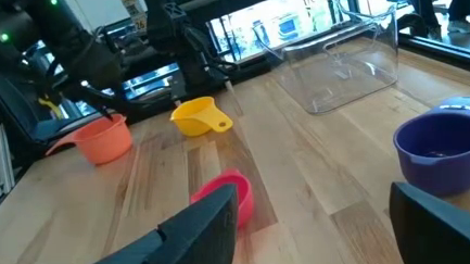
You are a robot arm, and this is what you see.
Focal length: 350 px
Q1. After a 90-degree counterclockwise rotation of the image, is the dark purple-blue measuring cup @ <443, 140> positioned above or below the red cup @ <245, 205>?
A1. Above.

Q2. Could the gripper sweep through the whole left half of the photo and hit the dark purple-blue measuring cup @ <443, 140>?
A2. No.

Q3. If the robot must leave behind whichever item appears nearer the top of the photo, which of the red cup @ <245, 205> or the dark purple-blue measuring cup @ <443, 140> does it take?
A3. The red cup.

